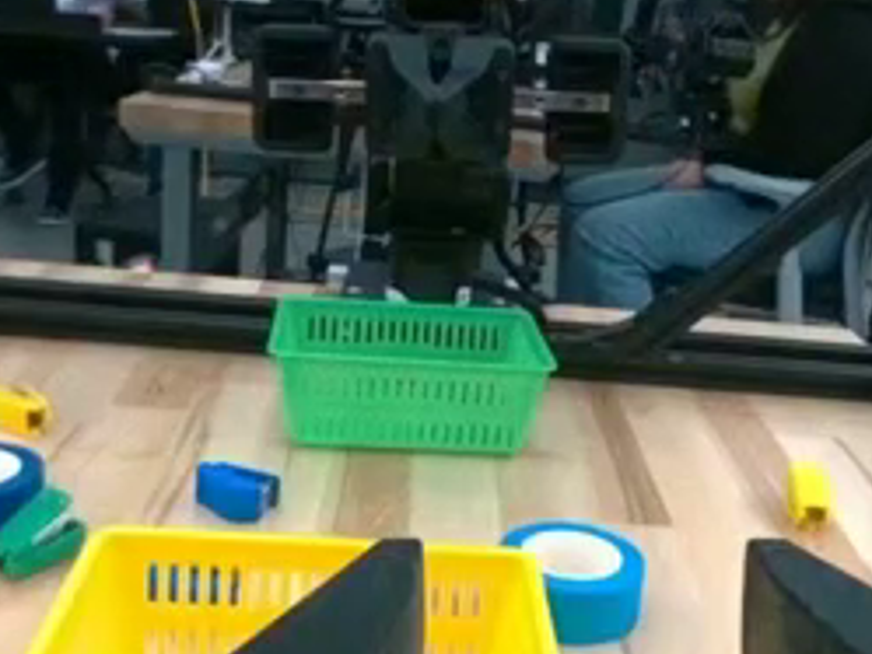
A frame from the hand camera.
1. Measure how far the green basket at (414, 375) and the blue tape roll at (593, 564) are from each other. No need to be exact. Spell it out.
Seventeen centimetres.
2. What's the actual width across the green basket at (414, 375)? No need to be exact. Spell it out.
Fourteen centimetres.
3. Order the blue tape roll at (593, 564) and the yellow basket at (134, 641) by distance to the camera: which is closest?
The yellow basket.
